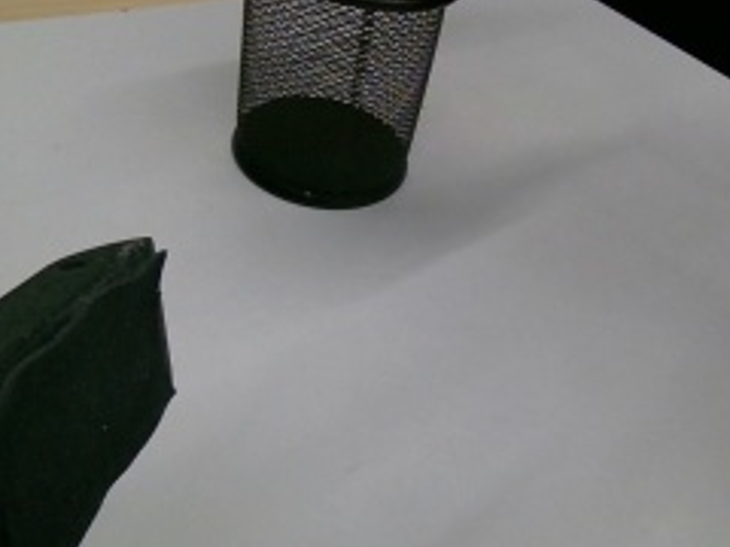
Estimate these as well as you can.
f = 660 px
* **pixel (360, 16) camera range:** 23.3 centimetres
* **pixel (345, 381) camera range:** 23.2 centimetres
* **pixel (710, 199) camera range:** 36.4 centimetres
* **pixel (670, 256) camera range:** 31.7 centimetres
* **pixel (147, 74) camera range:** 34.9 centimetres
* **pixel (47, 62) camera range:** 34.2 centimetres
